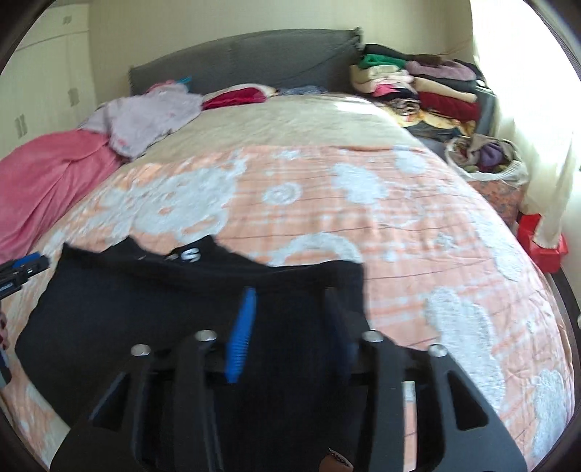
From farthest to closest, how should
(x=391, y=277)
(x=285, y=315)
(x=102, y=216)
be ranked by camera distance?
(x=102, y=216) > (x=391, y=277) > (x=285, y=315)

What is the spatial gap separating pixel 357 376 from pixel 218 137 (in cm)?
74.9

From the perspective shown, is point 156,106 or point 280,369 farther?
point 156,106

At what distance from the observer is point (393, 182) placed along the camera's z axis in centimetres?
35.9

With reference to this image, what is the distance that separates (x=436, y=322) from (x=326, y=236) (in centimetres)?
15.9

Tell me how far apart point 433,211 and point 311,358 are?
286 mm

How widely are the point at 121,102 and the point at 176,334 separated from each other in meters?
1.002

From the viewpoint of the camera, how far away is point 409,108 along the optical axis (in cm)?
106.3

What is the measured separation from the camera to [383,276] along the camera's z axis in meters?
0.214

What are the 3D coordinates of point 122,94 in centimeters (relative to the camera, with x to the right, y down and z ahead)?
(-169.1, -146.0, 142.8)

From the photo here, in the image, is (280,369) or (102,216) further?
(102,216)

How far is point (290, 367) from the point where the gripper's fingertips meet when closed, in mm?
57

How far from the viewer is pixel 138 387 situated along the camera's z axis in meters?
0.045

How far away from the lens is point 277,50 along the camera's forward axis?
52.43 inches

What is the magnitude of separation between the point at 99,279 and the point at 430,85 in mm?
1733

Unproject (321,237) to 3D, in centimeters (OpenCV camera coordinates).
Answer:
(3.8, -0.1, 26.3)

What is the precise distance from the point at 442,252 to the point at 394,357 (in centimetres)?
22.8

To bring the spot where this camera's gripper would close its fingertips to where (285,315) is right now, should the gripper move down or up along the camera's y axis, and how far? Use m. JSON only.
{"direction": "down", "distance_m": 0.025}

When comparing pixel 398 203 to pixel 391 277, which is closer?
pixel 391 277

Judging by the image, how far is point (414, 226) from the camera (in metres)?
0.271

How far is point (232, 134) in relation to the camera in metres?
0.660

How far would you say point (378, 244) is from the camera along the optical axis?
248mm

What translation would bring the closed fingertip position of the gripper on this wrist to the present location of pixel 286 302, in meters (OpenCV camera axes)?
(-0.003, 0.017, 0.051)

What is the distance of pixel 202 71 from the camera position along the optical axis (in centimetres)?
141.2

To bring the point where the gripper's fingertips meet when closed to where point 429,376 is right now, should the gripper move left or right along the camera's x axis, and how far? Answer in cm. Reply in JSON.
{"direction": "right", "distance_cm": 4.7}

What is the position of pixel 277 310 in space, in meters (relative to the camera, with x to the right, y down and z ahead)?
(-0.009, 0.059, 0.175)

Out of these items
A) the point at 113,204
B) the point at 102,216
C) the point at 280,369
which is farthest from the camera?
the point at 113,204
